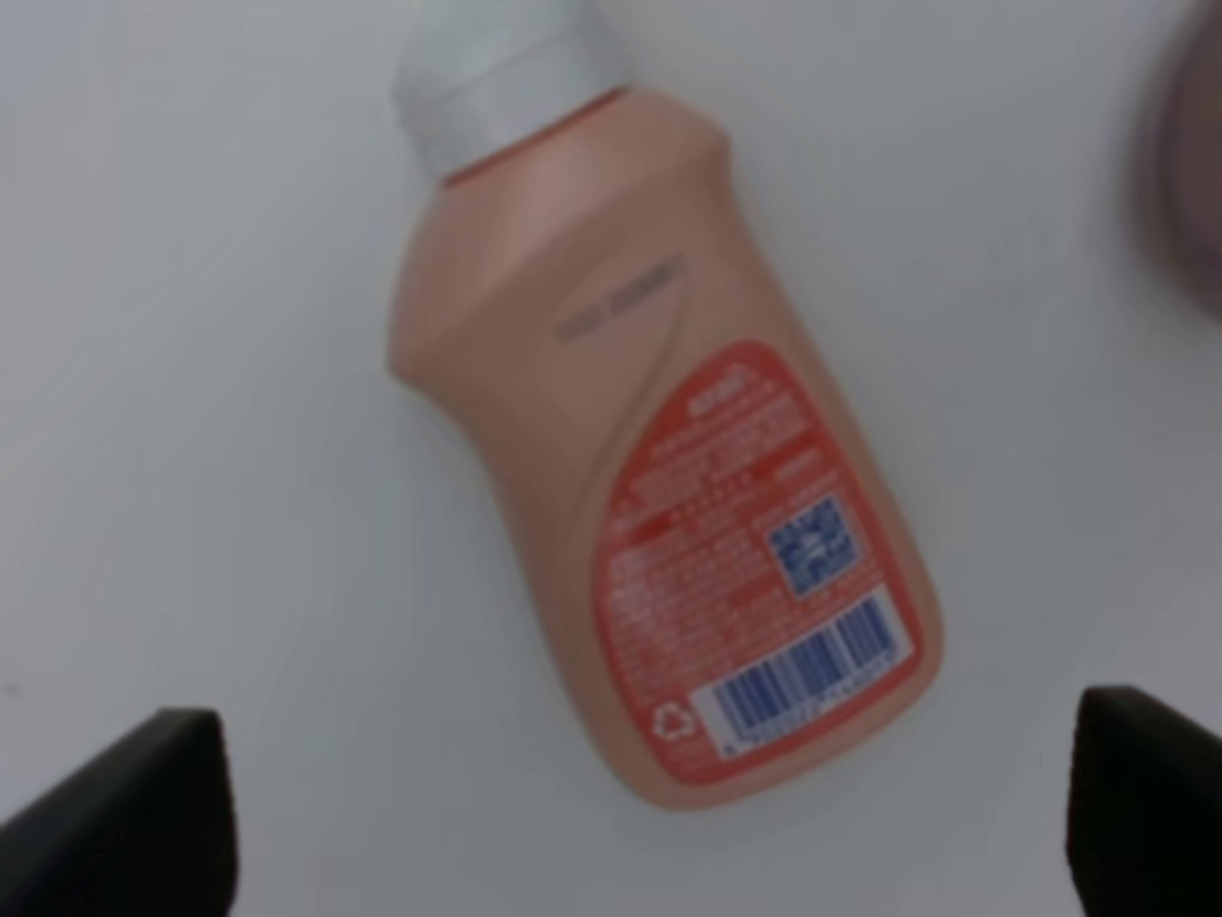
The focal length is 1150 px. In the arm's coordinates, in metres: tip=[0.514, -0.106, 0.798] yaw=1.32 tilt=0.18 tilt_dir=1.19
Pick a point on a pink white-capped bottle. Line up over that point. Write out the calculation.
Pink white-capped bottle: at (667, 514)
Going straight down, the gripper lands at: (593, 591)
Gap right in the picture ≈ 0.010 m
Gap up in the picture ≈ 0.011 m
Picture right, in the arm's axes = (cos(yaw), sin(yaw)) = (cos(1.32), sin(1.32)) = (0.248, 0.969)
Picture up, in the arm's axes = (-sin(yaw), cos(yaw)) = (-0.969, 0.248)
Move = gap right × picture right + gap up × picture up = 0.010 × (0.248, 0.969) + 0.011 × (-0.969, 0.248) = (-0.008, 0.012) m
New position = tip + move = (0.514, -0.106) + (-0.008, 0.012) = (0.506, -0.094) m
Length of the move = √((-0.008)² + 0.012²) = 0.014 m
Lined up already (within 0.02 m)? 0.014 < 0.02, so yes
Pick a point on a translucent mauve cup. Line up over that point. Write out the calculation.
Translucent mauve cup: at (1192, 174)
Going straight down, the gripper lands at: (593, 591)
Gap right in the picture ≈ 0.099 m
Gap up in the picture ≈ 0.045 m
Picture right, in the arm's axes = (cos(yaw), sin(yaw)) = (cos(1.32), sin(1.32)) = (0.248, 0.969)
Picture up, in the arm's axes = (-sin(yaw), cos(yaw)) = (-0.969, 0.248)
Move = gap right × picture right + gap up × picture up = 0.099 × (0.248, 0.969) + 0.045 × (-0.969, 0.248) = (-0.019, 0.107) m
New position = tip + move = (0.514, -0.106) + (-0.019, 0.107) = (0.495, 0.001) m
Length of the move = √((-0.019)² + 0.107²) = 0.109 m
Lined up already (within 0.02 m)? 0.109 ≥ 0.02, so no
